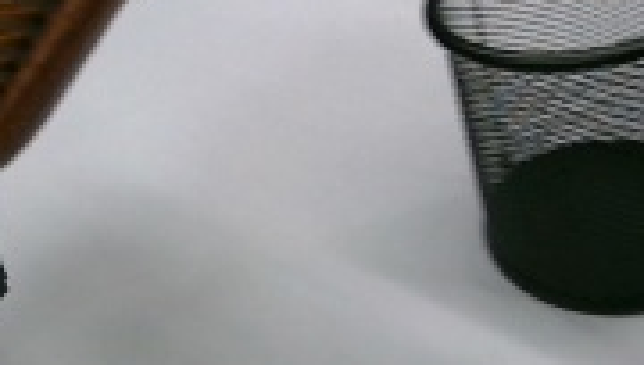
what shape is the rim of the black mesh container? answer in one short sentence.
the rim is round.
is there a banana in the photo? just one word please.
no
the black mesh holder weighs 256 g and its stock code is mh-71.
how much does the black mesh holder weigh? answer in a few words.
256 g
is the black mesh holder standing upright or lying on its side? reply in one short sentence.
it's standing upright.
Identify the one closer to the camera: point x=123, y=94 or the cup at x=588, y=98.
the cup at x=588, y=98
